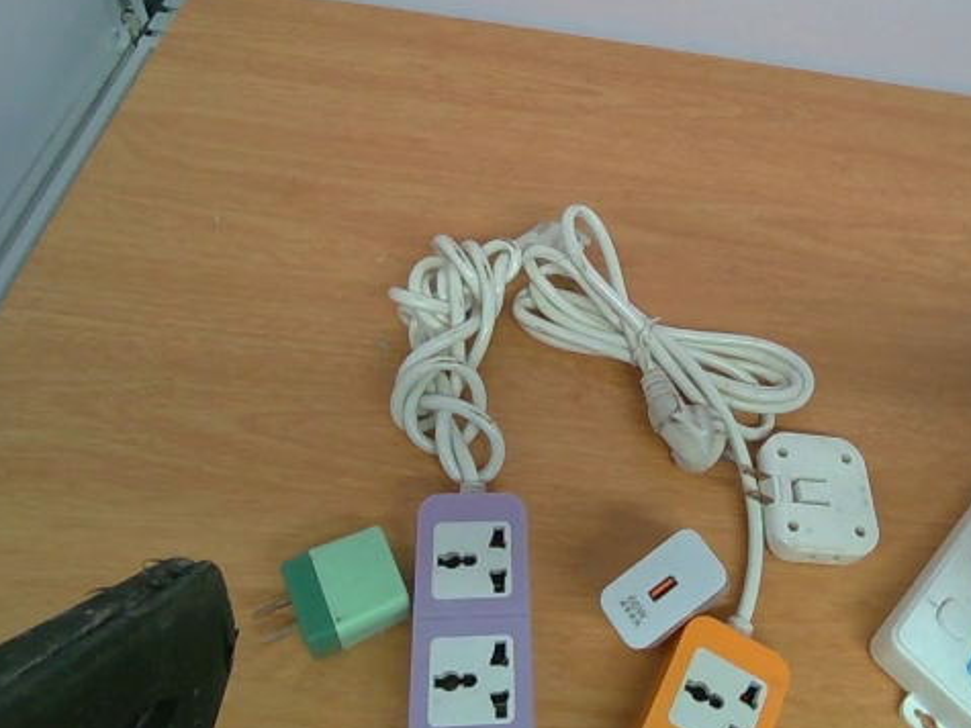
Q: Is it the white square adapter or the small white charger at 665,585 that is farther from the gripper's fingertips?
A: The white square adapter.
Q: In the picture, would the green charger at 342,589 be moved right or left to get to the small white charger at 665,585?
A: Right.
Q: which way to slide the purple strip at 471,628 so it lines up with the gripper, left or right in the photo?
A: Right.
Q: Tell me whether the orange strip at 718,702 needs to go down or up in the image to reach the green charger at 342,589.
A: Up.
